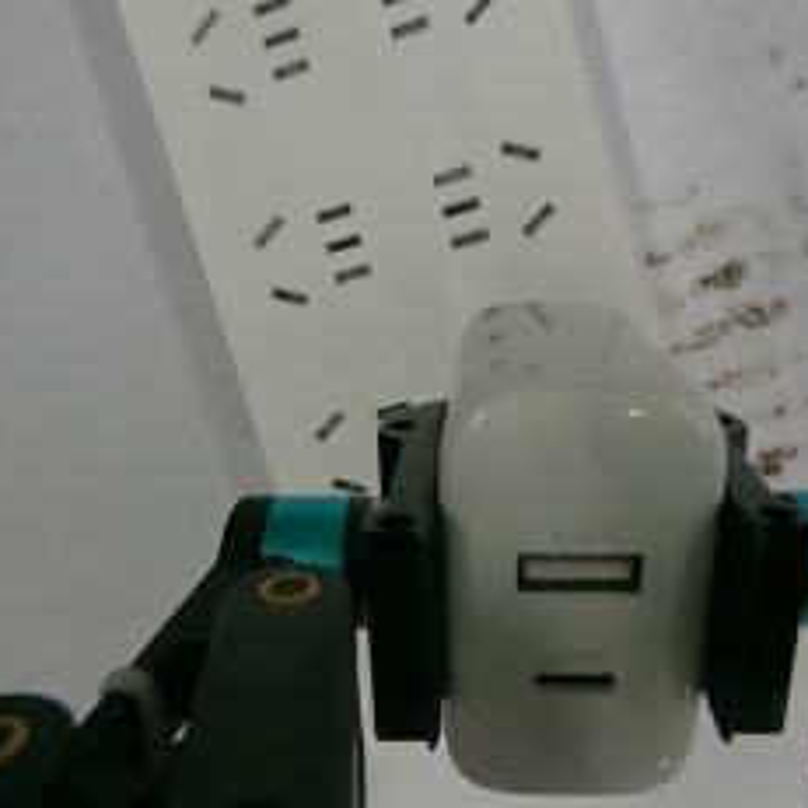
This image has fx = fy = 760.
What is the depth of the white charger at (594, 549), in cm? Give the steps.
Real size ≈ 2.9 cm
Opposite edges: (445, 549), (711, 549)
Size in pixels = 711 − 445 = 266 px
Distance from the camera = focal length × real size ÷ size in pixels = 760 × 2.9 ÷ 266 = 8.3 cm
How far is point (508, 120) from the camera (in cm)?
14.8
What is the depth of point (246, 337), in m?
0.161
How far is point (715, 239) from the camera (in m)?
0.173
